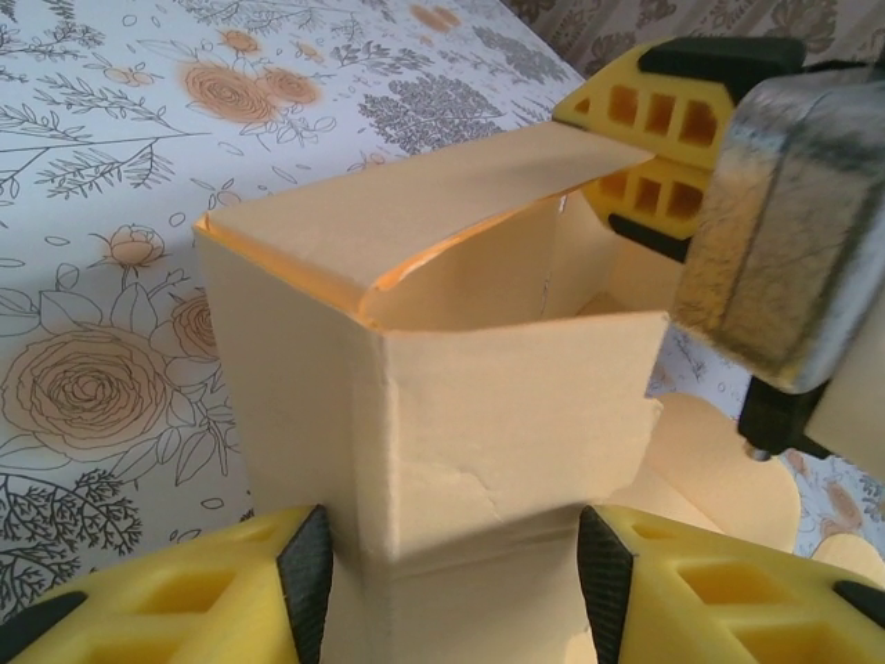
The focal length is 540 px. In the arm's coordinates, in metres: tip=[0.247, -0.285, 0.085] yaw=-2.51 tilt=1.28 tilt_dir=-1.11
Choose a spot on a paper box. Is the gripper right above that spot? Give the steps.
Paper box: pixel (364, 358)
Spot straight below the gripper: (457, 530)
Error right in the picture ≈ -0.030 m
Error up in the picture ≈ 0.005 m
Picture right, in the arm's axes = (cos(yaw), sin(yaw)) = (cos(-2.51), sin(-2.51)) = (-0.807, -0.590)
Picture up, in the arm's axes = (-sin(yaw), cos(yaw)) = (0.590, -0.807)
Move = error right × picture right + error up × picture up = -0.030 × (-0.807, -0.590) + 0.005 × (0.590, -0.807) = (0.027, 0.014) m
Goal = tip + move = (0.247, -0.285) + (0.027, 0.014) = (0.274, -0.271) m
Length of the move = √(0.027² + 0.014²) = 0.030 m
Lined up (within 0.02 m)? 0.030 ≥ 0.02, so no
